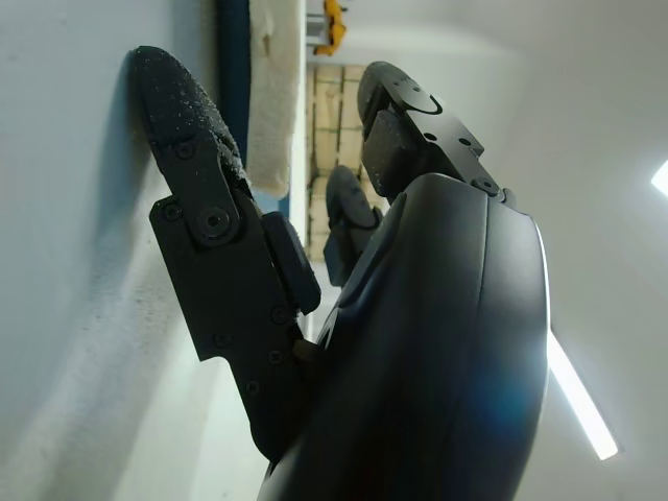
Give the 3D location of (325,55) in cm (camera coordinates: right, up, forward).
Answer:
(2.5, 190.6, 315.3)

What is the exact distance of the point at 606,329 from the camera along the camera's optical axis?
2.22 metres

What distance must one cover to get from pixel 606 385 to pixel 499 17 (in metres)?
3.63

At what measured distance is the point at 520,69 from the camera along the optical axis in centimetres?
323.7

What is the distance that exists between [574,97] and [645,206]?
4.054ft

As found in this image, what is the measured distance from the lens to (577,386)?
7.763 ft

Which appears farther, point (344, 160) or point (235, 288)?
point (344, 160)

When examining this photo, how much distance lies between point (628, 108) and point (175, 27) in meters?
3.24

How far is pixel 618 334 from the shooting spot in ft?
7.00

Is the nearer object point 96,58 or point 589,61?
point 96,58

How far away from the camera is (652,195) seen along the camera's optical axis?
197.3 centimetres

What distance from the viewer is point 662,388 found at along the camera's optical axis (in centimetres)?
184.5

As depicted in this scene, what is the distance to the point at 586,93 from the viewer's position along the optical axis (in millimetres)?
2590

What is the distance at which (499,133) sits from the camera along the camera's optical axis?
3.62m

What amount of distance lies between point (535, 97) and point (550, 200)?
1.07 m

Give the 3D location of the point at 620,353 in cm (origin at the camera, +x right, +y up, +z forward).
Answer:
(205.7, -74.8, 211.5)

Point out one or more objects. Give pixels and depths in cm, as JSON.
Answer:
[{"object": "slice", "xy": [275, 94], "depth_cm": 11.0}]
